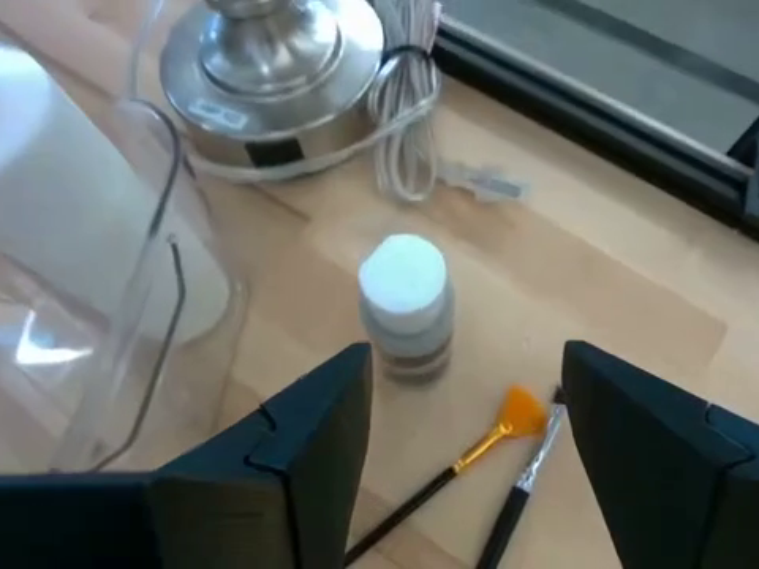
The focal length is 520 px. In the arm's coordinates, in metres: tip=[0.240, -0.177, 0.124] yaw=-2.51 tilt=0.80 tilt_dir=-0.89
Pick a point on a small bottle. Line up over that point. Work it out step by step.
Small bottle: pixel (404, 308)
Spot straight below the gripper: (470, 449)
Offset right in the image ≈ -0.021 m
Offset up in the image ≈ 0.028 m
Image right, in the arm's axes = (cos(yaw), sin(yaw)) = (cos(-2.51), sin(-2.51)) = (-0.807, -0.590)
Image up, in the arm's axes = (-sin(yaw), cos(yaw)) = (0.590, -0.807)
Move = offset right * image right + offset up * image up = -0.021 * (-0.807, -0.590) + 0.028 * (0.590, -0.807) = (0.033, -0.010) m
Target = tip + move = (0.240, -0.177) + (0.033, -0.010) = (0.273, -0.187) m
Distance to move = sqrt(0.033^2 + (-0.010)^2) = 0.034 m
Lined up to begin with (within 0.02 m)? 0.034 >= 0.02, so no
